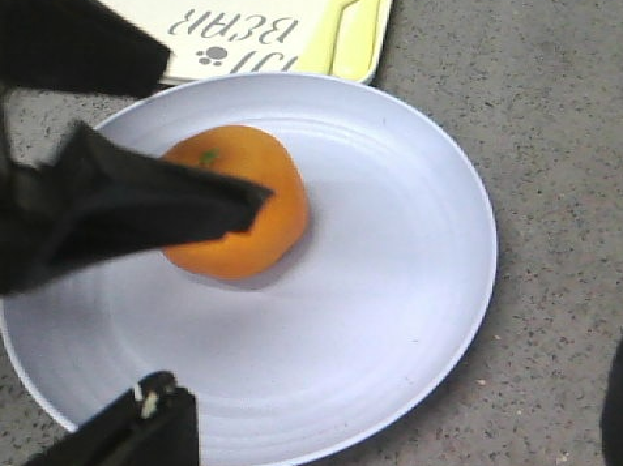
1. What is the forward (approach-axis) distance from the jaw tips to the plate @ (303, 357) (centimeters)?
15.9cm
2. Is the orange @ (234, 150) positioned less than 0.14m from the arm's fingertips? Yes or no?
no
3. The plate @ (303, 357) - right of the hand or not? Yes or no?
no
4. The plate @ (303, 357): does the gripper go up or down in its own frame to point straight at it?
down
